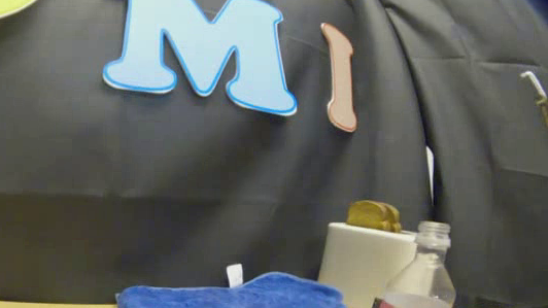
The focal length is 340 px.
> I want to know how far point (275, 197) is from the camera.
Roughly 641 millimetres.
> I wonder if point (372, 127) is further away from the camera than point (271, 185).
yes
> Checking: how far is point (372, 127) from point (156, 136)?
Somewhere around 611 millimetres.
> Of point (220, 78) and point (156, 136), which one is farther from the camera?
Point (220, 78) lies farther out.
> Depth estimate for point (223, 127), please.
Its depth is about 585 millimetres.
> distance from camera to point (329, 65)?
Around 815 millimetres.
